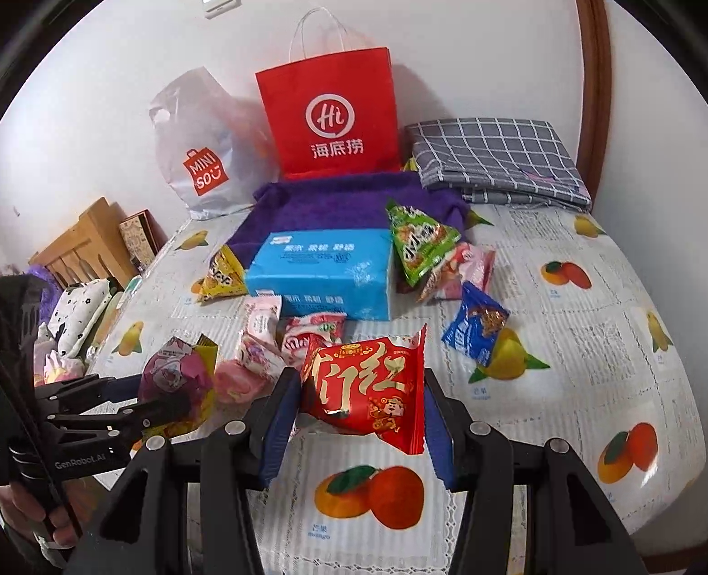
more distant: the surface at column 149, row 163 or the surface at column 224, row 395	the surface at column 149, row 163
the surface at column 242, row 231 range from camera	408 millimeters
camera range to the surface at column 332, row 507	161 millimeters
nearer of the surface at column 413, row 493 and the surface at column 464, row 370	the surface at column 413, row 493
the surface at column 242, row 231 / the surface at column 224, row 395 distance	275 millimeters
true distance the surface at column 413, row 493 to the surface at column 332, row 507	62 millimeters
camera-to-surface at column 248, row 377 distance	220 millimeters
